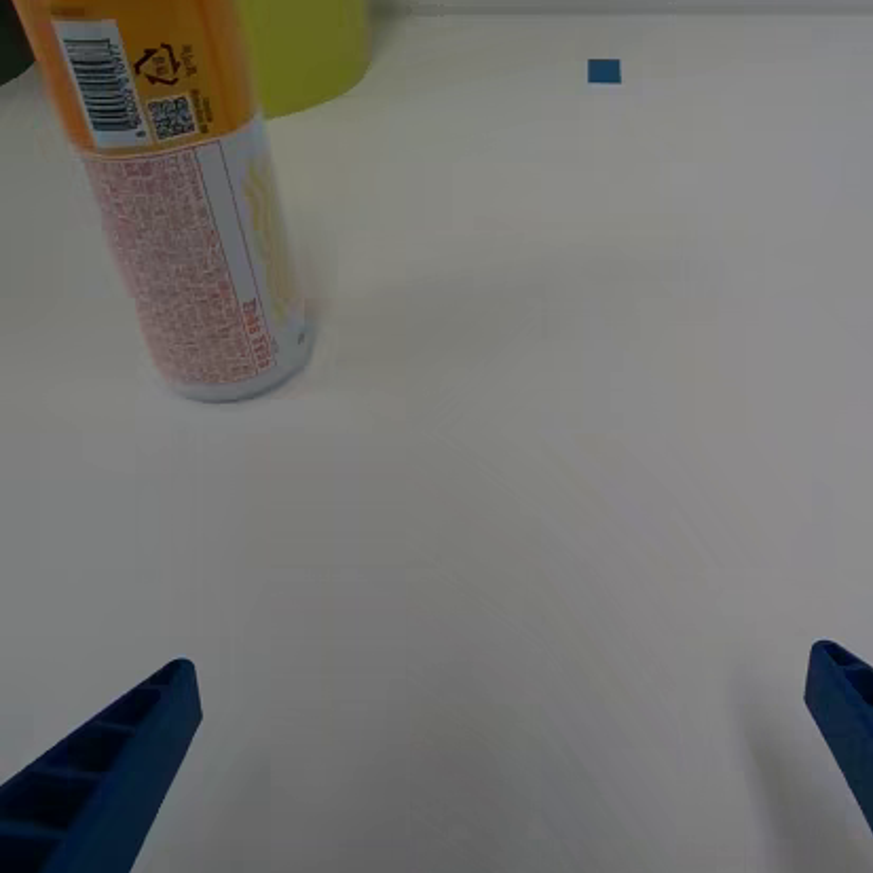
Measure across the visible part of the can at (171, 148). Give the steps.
Actual span ~ 4.7 cm
Edge pixels: (88, 171), (263, 123)
Apparent span = sqrt((263 - 88)**2 + (171 - 123)**2) = 181 px
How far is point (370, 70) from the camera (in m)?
0.495
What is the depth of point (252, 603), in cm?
21.8
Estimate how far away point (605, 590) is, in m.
0.218
